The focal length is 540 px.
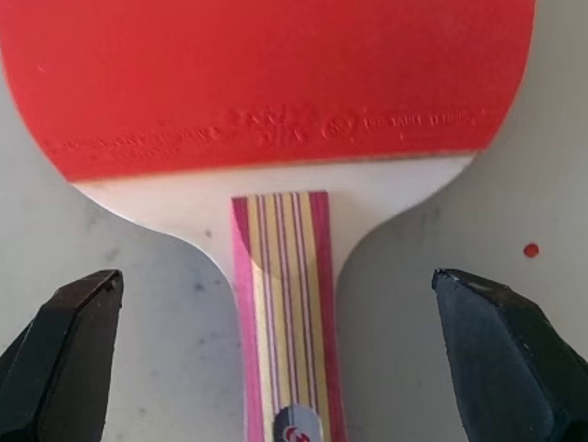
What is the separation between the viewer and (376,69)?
0.135m

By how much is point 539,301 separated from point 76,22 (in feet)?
0.473

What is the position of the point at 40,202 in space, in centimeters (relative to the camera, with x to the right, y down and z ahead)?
(-7.2, -0.5, 14.7)

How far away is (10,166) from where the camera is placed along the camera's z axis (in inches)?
5.82

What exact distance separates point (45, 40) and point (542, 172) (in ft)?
0.454

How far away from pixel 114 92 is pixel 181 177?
0.027 meters

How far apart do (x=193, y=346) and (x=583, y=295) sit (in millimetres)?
108

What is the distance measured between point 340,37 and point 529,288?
8.5cm

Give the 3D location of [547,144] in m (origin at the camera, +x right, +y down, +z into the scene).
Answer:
(0.070, -0.021, 0.160)

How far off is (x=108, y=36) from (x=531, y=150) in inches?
4.66

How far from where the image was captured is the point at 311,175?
134mm

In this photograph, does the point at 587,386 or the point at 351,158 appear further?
the point at 351,158

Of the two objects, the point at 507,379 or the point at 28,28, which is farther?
the point at 28,28

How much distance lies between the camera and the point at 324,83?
134 mm

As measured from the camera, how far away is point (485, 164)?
0.159m

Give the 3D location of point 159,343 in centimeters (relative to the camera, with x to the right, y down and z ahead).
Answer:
(-3.7, 3.4, 14.5)

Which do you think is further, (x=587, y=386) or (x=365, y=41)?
(x=365, y=41)

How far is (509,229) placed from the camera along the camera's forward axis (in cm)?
15.7

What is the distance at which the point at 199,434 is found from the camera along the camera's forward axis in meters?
0.142

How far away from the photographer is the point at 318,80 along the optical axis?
134 millimetres

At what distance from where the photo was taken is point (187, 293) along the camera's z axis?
0.147m
